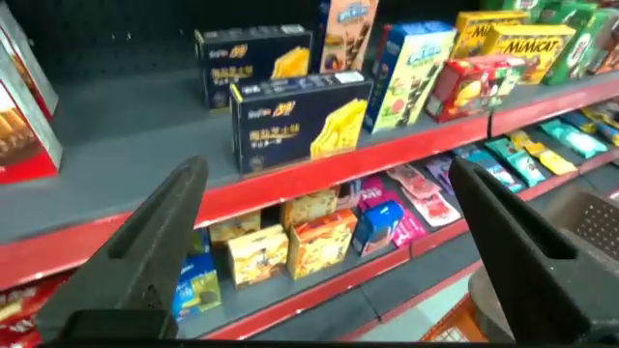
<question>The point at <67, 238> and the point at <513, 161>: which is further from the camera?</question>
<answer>The point at <513, 161></answer>
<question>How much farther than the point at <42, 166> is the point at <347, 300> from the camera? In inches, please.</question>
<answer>28.9 inches</answer>
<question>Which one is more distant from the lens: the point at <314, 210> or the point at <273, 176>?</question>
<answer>The point at <314, 210></answer>
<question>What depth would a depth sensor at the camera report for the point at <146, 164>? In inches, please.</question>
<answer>14.4 inches</answer>
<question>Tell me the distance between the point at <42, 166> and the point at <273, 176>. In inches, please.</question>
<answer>9.5 inches</answer>
